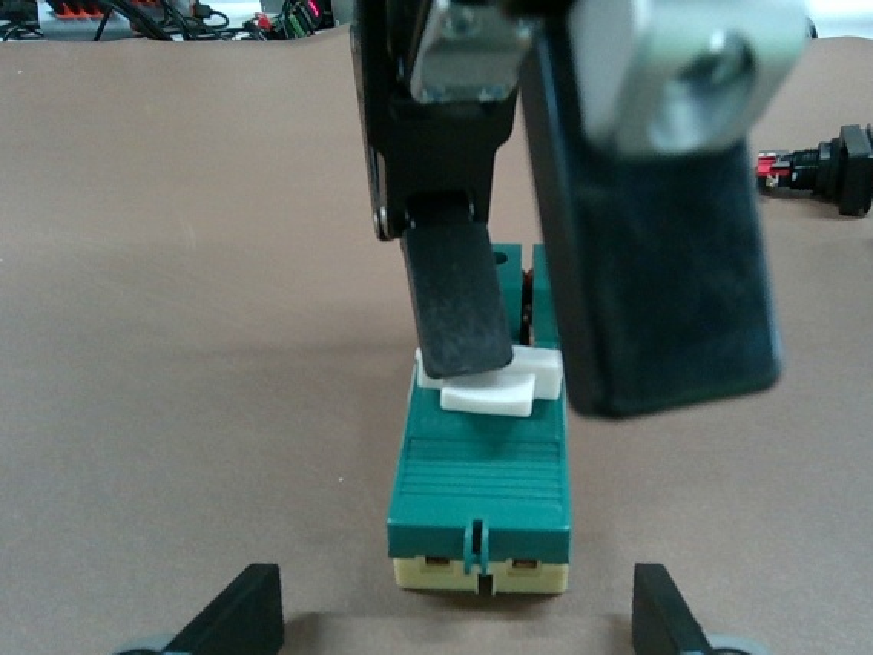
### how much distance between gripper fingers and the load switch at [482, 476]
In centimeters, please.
4.3

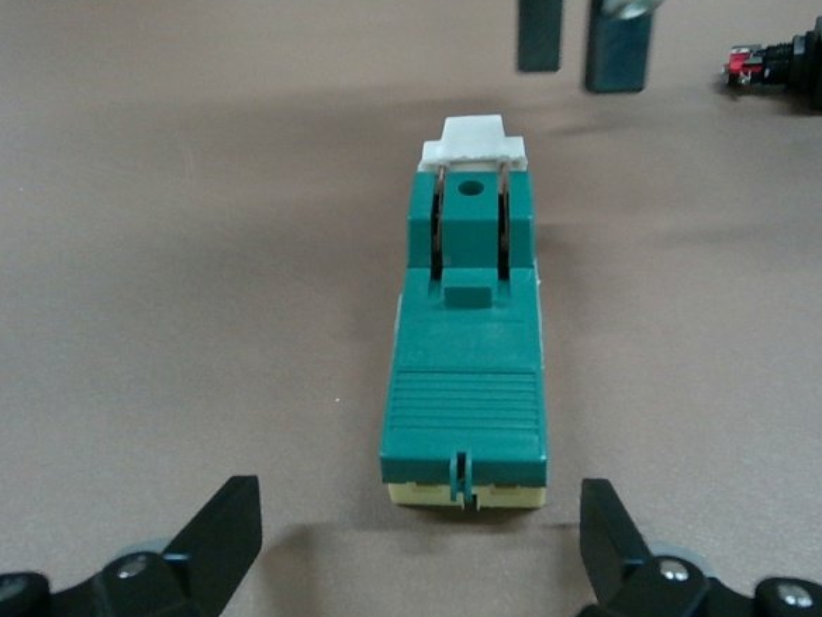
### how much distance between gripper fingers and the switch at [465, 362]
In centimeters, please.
4.9

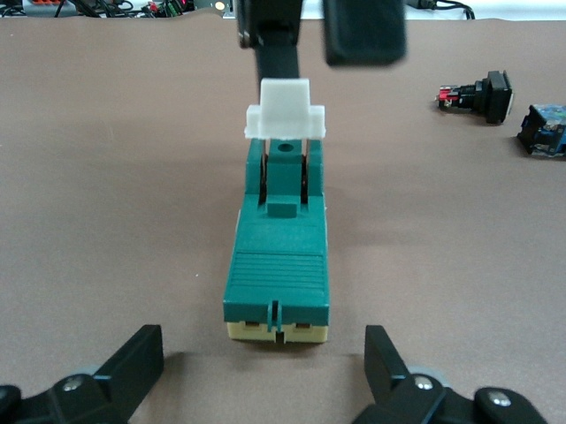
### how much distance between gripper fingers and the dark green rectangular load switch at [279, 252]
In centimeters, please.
4.8

